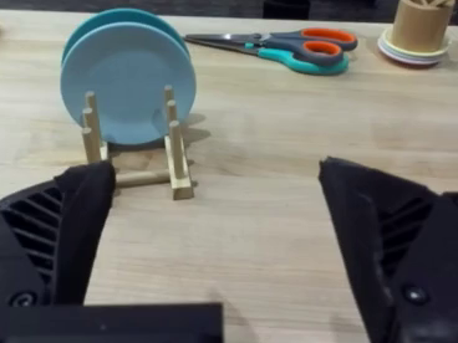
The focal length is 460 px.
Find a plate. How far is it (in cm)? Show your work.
Location: (127, 60)
Opposite edges: (61, 83), (194, 83)
Apparent size = 194 − 61 = 133 px
Physical size ≈ 11.0 cm
Depth = focal length × physical size / apparent size = 460 × 11.0 / 133 = 38.0 cm
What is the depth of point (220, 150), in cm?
42.4
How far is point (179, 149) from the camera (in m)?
0.376
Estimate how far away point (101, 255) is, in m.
0.336
